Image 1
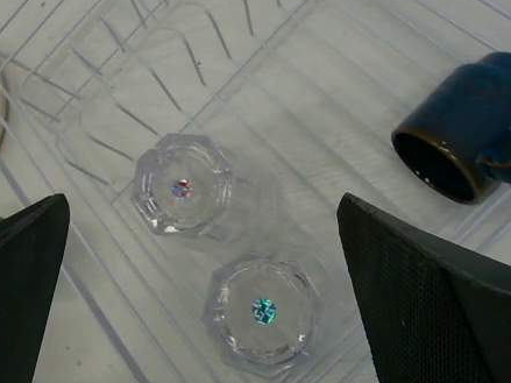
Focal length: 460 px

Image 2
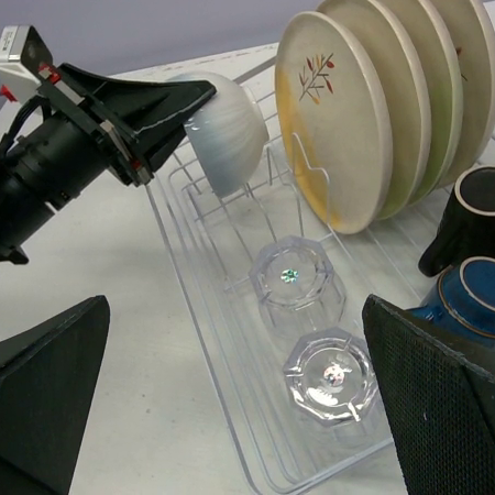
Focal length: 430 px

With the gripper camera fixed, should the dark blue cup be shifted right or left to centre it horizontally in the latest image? Left.
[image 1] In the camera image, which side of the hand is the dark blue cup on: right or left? Right.
